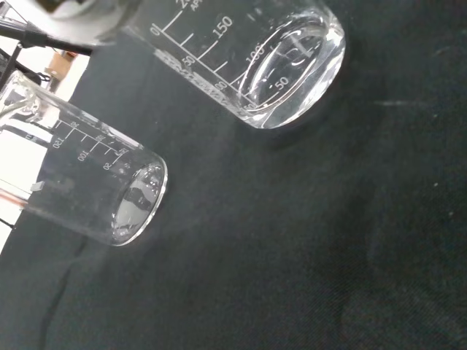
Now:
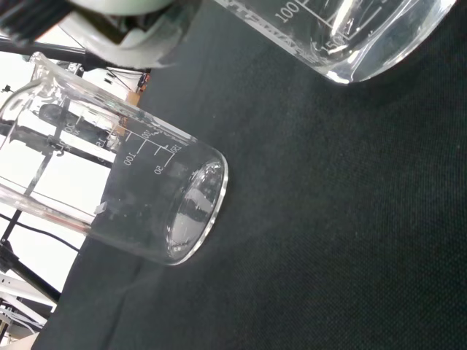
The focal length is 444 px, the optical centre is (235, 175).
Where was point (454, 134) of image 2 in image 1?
[313, 179]
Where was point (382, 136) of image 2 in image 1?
[276, 171]
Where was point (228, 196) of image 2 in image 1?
[167, 195]
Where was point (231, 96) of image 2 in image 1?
[172, 108]
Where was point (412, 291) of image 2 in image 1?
[279, 271]
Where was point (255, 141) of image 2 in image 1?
[190, 153]
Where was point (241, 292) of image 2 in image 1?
[174, 268]
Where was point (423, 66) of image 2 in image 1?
[304, 128]
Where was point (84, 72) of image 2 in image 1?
[22, 49]
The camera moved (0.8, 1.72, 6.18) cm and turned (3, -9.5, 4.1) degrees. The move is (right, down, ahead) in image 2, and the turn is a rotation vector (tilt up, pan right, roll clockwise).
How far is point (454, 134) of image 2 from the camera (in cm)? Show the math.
Same point in image 1: (313, 179)
Lens distortion: small
Without the rotation = (313, 179) rotated by (-3, 9.5, -4.1) degrees = (393, 194)
Parallax in x = 393 - 454 = -61 px
Pixels from centre = 393 - 235 = 158 px
Depth = (focal length × move right - pixels from centre × move ahead) / parallax = (444 × 0.8 - 158 × 6.18) / (-61) = (355.2 - 976.44) / (-61) = -621.24 / (-61) = 10.2 cm
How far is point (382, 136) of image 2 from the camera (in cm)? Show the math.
Same point in image 1: (276, 171)
Lens distortion: small
Without the rotation = (276, 171) rotated by (-3, 9.5, -4.1) degrees = (353, 189)
Parallax in y = 189 - 136 = 53 px
Pixels from centre = 189 - 175 = 14 px
Depth = (focal length × move down - pixels from centre × move ahead) / parallax = (444 × 1.72 - 14 × 6.18) / 53 = (763.68 - 86.52) / 53 = 677.16 / 53 = 12.8 cm
